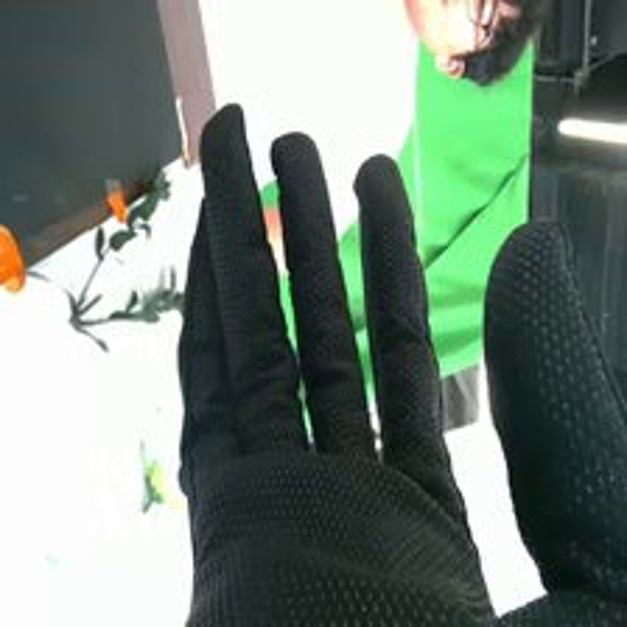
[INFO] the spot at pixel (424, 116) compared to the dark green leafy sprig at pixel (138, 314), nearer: the dark green leafy sprig at pixel (138, 314)
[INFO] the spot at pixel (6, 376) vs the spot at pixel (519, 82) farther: the spot at pixel (519, 82)
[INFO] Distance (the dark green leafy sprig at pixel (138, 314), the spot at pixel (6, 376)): 3.4 inches
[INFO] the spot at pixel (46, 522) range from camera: 5.9 inches
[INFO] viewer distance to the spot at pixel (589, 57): 59.9 inches
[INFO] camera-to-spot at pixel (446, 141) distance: 47.2 inches
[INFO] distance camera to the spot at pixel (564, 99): 65.6 inches
